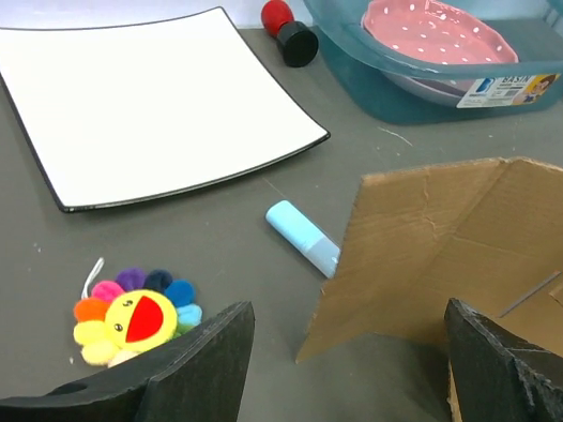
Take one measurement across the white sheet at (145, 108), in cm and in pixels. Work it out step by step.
Real span ≈ 21.2 cm
Edges: (21, 120), (288, 96)
Span in the image = √((288 − 21)² + (120 − 96)²) = 268 px
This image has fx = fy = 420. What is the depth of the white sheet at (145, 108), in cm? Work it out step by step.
Depth = focal length × real span ÷ span in the image = 420 × 21.2 ÷ 268 = 33.2 cm
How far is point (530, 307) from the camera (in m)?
0.234
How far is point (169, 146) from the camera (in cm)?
32.9
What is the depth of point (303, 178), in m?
0.367
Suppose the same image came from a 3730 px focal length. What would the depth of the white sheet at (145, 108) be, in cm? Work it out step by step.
Depth = focal length × real span ÷ span in the image = 3730 × 21.2 ÷ 268 = 295.1 cm
